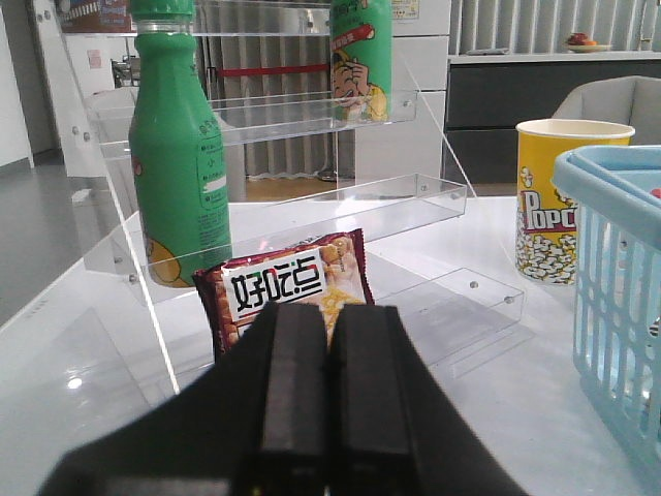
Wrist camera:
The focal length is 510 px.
measured depth of the green bottle located at 177,154	0.350 m
the green bottle located at 177,154 → the maroon-edged cracker packet located at 294,295 length	0.130 m
Euclidean distance point 17,446 to point 491,256	0.554 m
point 164,411 ↔ point 614,417 distance	0.383 m
camera range to point 308,332	0.104 m
distance to point 491,256 minus distance to the maroon-edged cracker packet located at 294,295	0.306 m
viewer distance to point 164,411	0.072 m
3D dist point 234,32 to point 308,332	0.474 m
